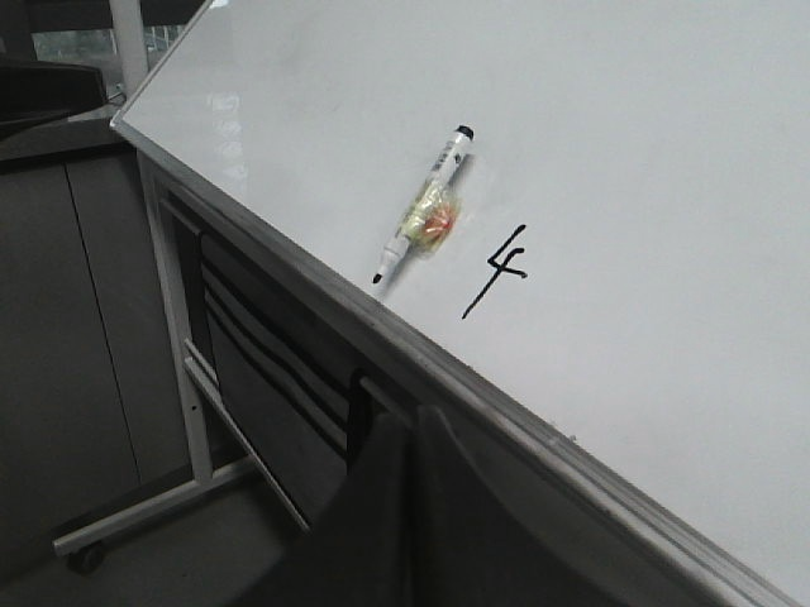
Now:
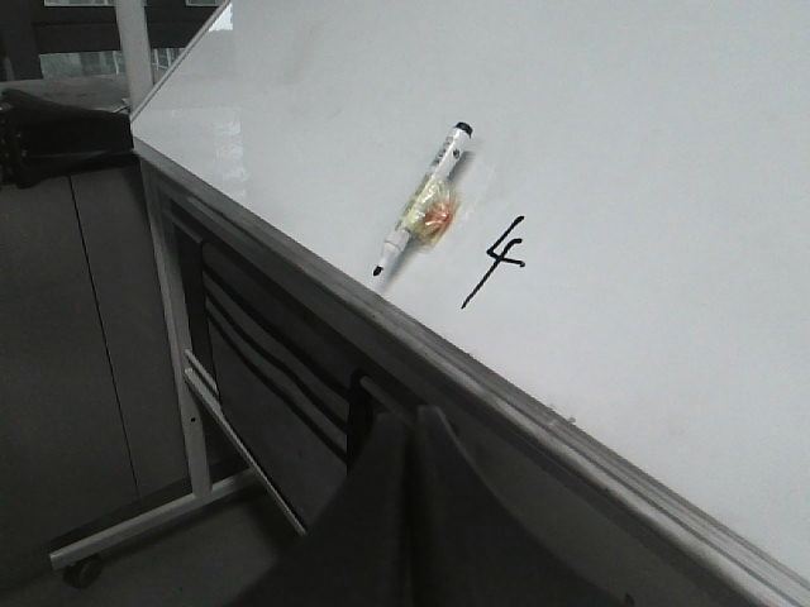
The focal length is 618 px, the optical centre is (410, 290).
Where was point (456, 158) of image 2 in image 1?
[457, 163]
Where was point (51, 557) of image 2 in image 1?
[54, 544]
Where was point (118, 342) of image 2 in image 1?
[117, 331]
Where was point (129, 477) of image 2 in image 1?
[131, 464]
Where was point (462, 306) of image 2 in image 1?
[462, 317]
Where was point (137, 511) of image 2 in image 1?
[139, 497]
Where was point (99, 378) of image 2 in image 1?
[99, 368]
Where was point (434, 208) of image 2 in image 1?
[435, 214]
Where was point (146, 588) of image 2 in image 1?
[148, 573]
